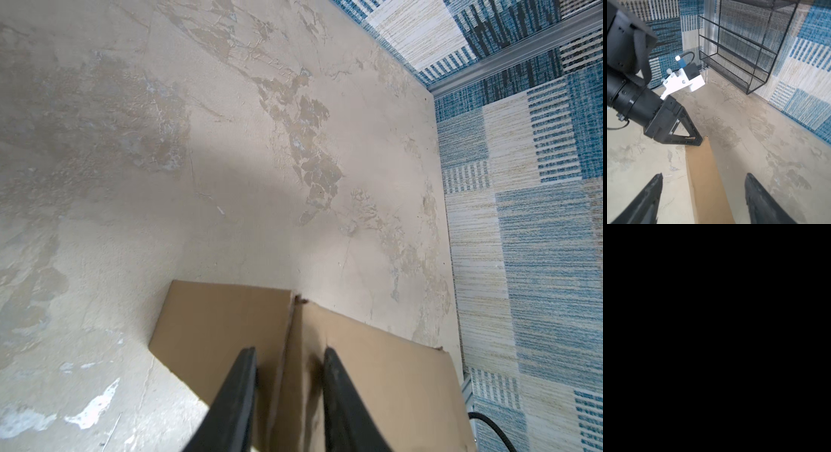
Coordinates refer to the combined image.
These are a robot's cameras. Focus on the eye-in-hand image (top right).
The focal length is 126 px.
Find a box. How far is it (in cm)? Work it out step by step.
Pixel: (700, 174)
Edge pixels: (690, 189), (721, 179)
Span in the image = sqrt((721 - 690)^2 + (189 - 179)^2) = 33 px
True span: about 5.2 cm
Distance = focal length * true span / span in the image = 126 * 5.2 / 33 = 19.9 cm
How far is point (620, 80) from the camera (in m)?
0.180
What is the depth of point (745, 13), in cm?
51.8
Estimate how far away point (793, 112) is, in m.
0.524
